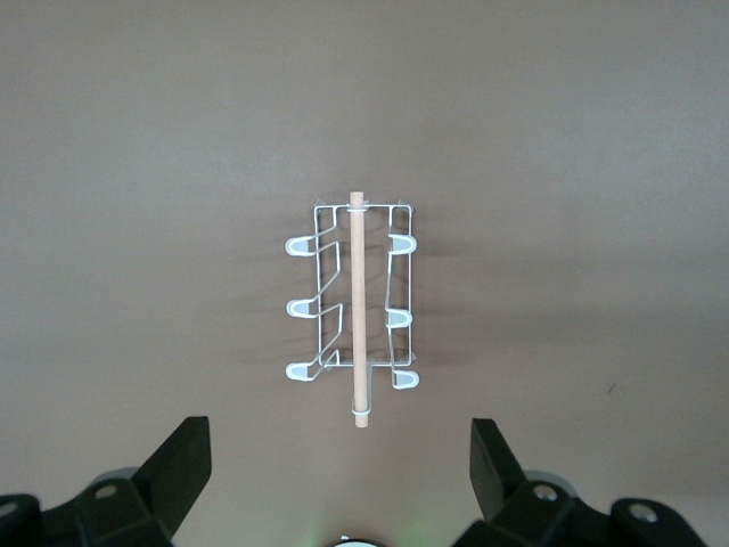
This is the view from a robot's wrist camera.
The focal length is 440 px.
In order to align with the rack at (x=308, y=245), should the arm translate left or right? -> Left
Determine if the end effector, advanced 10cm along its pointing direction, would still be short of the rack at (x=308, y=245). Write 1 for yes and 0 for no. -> 1
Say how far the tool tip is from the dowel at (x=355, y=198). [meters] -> 0.307m
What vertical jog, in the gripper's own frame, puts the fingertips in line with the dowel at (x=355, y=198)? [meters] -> 0.116m up
